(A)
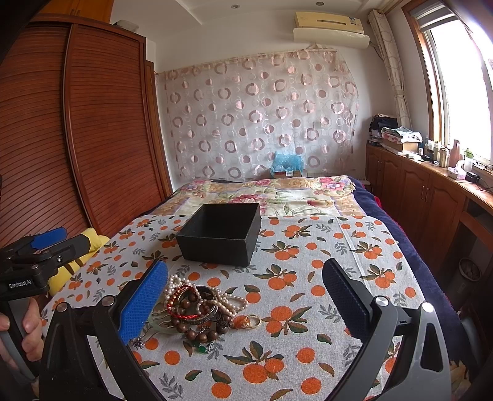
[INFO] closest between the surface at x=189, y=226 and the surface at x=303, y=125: the surface at x=189, y=226
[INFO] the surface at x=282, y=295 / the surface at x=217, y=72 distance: 228 cm
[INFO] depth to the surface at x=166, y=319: 22 cm
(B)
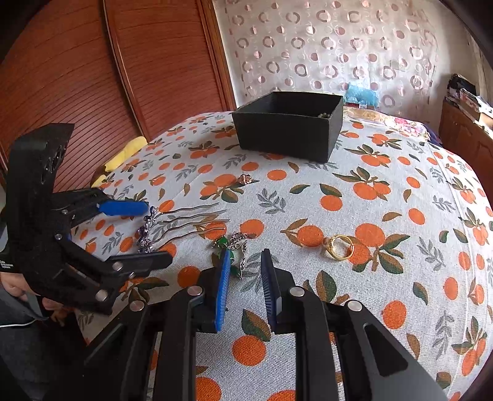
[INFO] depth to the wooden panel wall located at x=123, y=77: 59 cm
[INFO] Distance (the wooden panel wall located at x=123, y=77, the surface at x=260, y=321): 102 cm
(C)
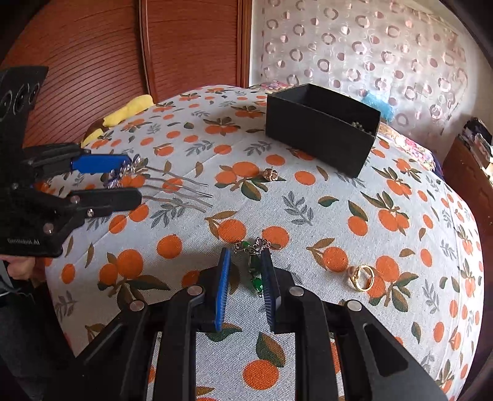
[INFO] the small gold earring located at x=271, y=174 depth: 18 cm
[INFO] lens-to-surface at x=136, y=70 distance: 58 cm
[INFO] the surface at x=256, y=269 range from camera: 12 cm
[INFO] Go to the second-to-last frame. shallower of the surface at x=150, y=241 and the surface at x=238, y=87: the surface at x=150, y=241
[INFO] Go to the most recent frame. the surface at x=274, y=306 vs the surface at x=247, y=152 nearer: the surface at x=274, y=306
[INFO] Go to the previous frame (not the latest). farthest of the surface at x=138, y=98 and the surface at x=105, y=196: the surface at x=138, y=98
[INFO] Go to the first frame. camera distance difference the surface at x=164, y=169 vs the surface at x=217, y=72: 46 cm
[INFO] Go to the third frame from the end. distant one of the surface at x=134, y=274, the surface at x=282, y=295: the surface at x=134, y=274
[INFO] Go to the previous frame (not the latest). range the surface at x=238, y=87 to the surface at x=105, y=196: 237 cm
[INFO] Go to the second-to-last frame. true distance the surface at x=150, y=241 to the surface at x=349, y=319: 18 cm
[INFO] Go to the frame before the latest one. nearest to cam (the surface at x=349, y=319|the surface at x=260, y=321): the surface at x=349, y=319
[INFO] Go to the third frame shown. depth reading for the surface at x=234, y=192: 17 cm
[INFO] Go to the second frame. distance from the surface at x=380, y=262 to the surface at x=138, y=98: 105 cm
